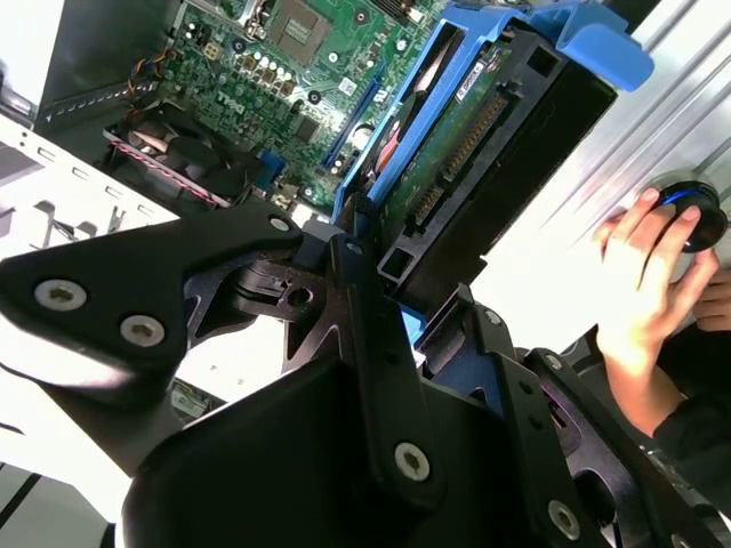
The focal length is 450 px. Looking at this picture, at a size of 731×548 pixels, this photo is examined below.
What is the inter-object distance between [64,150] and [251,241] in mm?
249

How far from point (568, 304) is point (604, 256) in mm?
83

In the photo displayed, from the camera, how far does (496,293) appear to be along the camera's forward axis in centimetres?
50.6

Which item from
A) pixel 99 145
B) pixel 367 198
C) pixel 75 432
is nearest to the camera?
pixel 75 432

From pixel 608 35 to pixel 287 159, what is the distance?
1.164ft

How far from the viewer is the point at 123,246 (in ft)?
0.261

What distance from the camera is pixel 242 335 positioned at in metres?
0.570

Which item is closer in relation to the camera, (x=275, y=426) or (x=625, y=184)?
(x=275, y=426)

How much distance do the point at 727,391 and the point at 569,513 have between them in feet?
2.561

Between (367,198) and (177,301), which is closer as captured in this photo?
(177,301)

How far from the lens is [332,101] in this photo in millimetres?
398

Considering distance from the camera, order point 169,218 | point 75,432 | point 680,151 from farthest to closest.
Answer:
1. point 680,151
2. point 169,218
3. point 75,432

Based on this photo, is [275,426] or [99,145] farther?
[99,145]

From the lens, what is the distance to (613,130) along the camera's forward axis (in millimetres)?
409

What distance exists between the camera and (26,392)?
2.48 inches

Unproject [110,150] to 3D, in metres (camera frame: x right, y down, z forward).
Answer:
(-0.166, -0.080, 0.293)

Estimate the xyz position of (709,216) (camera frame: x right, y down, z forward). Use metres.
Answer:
(0.300, -0.048, 0.388)

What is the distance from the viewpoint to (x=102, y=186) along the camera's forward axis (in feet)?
0.936

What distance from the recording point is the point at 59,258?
70 millimetres

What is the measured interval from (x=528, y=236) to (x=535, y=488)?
0.426 meters

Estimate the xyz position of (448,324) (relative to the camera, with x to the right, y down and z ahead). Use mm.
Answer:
(25, 16, 133)

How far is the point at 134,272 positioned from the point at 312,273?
0.164 ft

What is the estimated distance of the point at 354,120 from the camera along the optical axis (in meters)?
0.405
